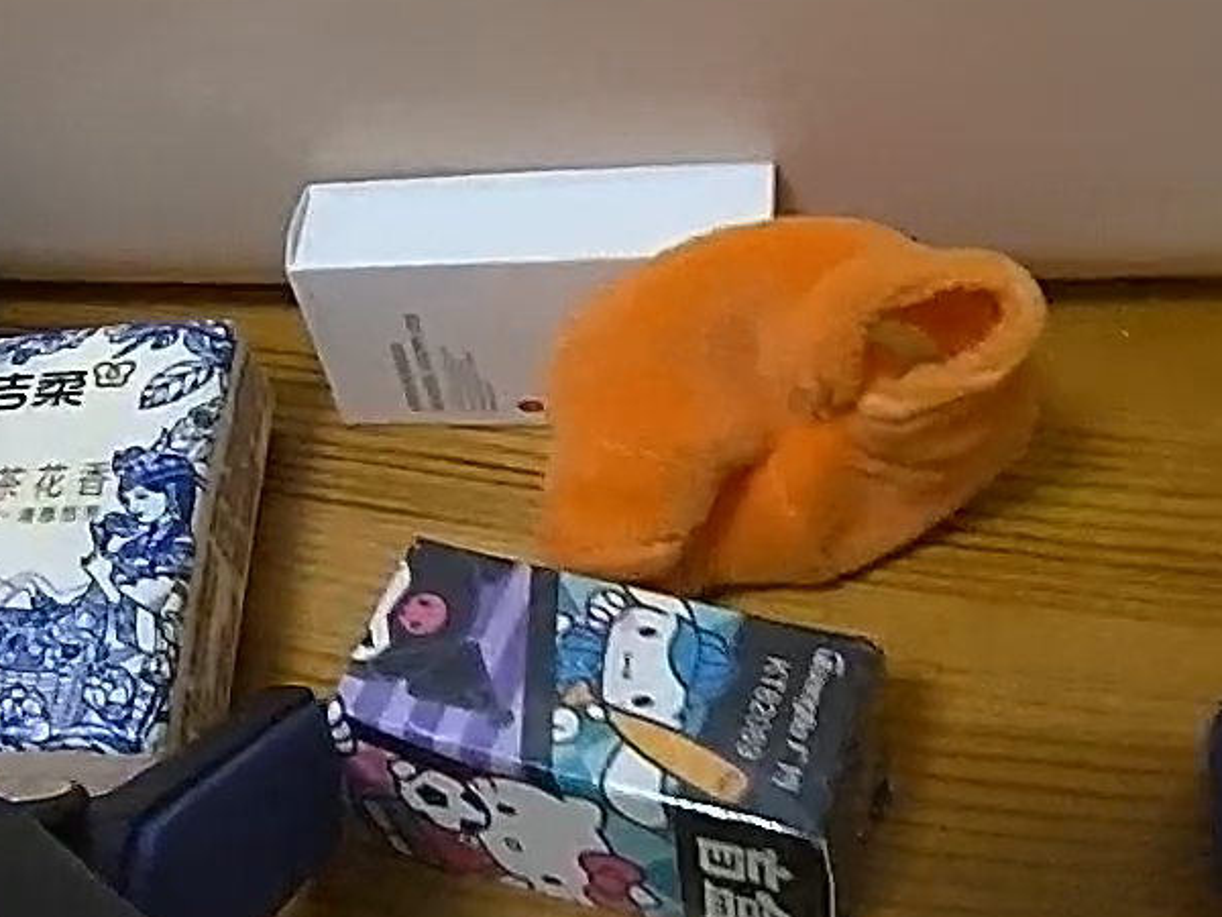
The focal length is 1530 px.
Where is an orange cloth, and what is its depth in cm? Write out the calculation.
Position in the image: (805, 414)
Edge pixels: (551, 395), (1037, 421)
Span in the image = √((1037 − 551)² + (421 − 395)²) = 487 px
Actual span ≈ 5.1 cm
Distance = focal length × actual span / span in the image = 1530 × 5.1 / 487 = 16.0 cm
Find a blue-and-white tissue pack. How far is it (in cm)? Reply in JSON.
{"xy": [29, 536], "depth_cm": 14.8}
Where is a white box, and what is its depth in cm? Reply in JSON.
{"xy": [520, 290], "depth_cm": 17.0}
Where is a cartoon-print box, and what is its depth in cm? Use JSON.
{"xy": [622, 738], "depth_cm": 12.6}
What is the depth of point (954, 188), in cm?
18.1
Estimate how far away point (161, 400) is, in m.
0.163
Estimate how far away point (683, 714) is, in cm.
12.7
